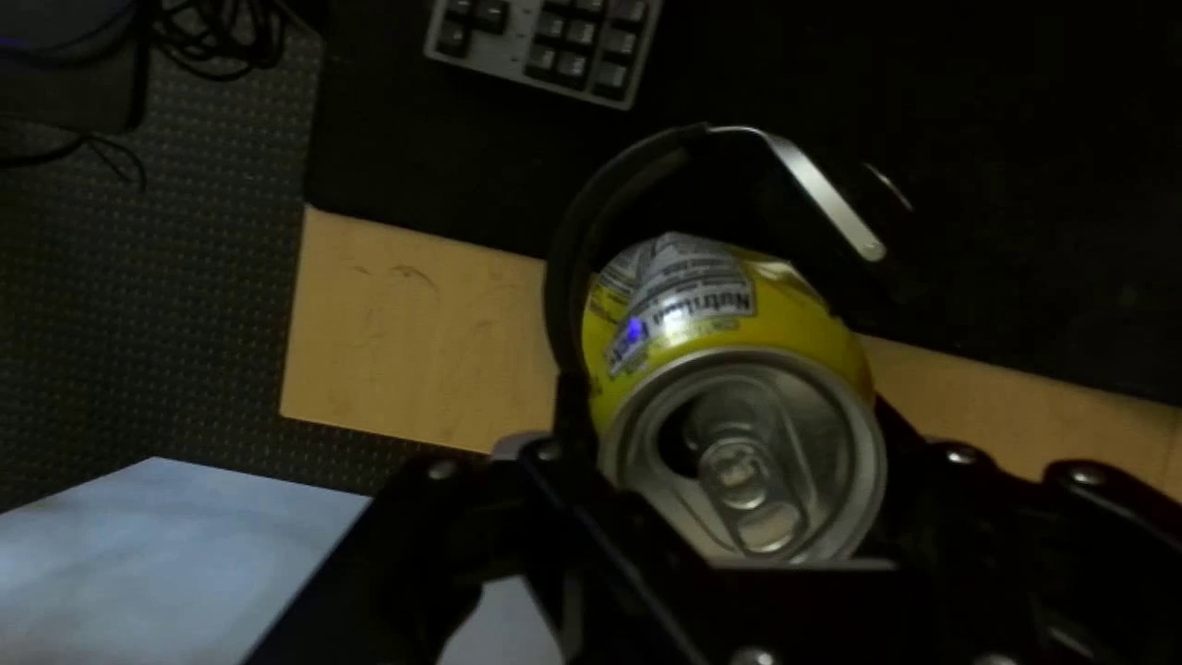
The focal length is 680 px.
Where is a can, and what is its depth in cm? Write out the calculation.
Location: (736, 428)
Opposite edges: (592, 417), (870, 379)
Span in the image = sqrt((870 - 592)^2 + (417 - 379)^2) = 281 px
Physical span ≈ 6.0 cm
Distance = focal length * physical span / span in the image = 680 * 6.0 / 281 = 14.5 cm
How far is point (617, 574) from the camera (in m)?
0.086
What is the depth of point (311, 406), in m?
0.447
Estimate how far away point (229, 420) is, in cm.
118.9
